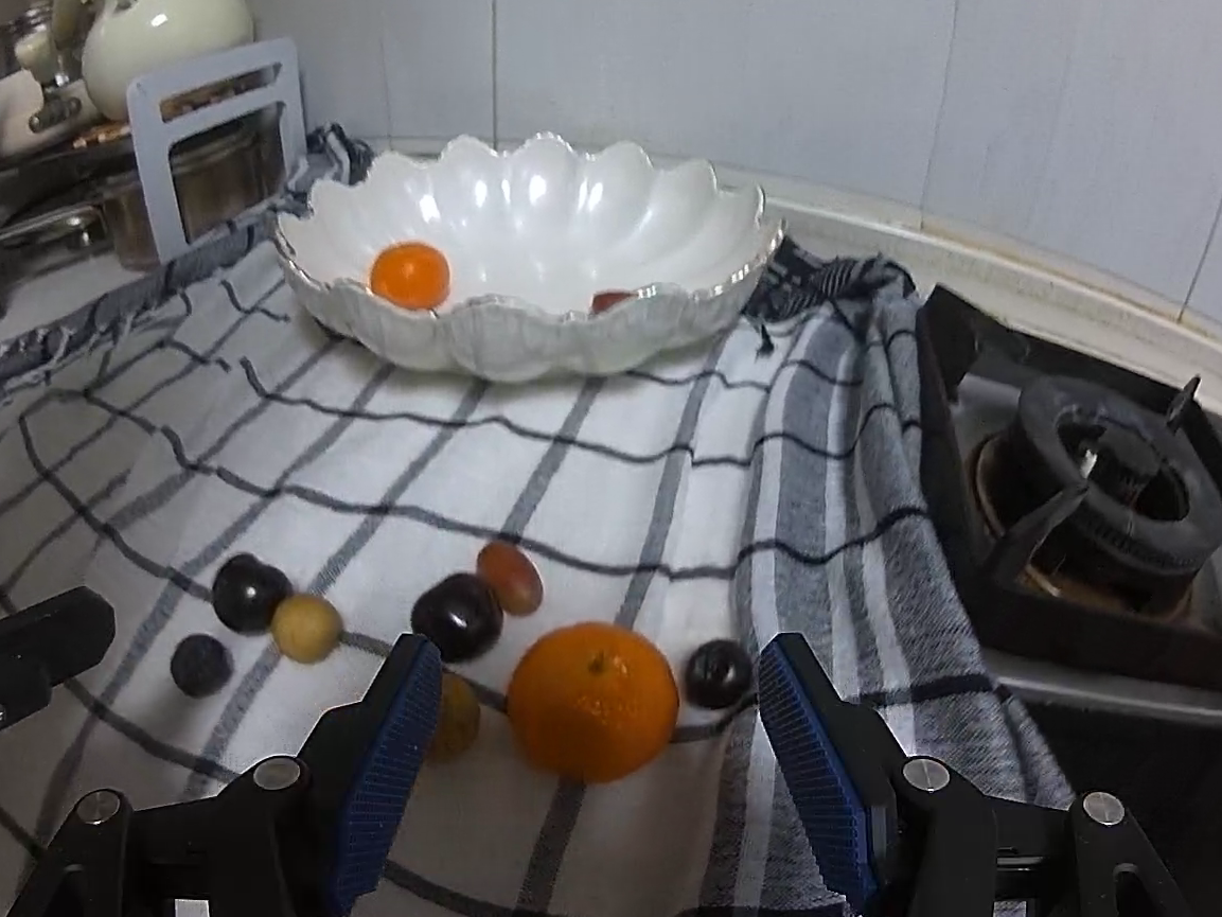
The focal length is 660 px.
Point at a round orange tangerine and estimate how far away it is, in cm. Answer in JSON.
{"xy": [594, 702], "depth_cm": 16.0}
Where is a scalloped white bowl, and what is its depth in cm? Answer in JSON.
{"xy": [528, 207], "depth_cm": 44.7}
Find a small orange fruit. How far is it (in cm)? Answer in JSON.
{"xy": [408, 276], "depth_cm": 34.2}
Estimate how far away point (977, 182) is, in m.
0.389
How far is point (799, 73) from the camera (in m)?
0.387
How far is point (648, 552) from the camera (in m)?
0.237
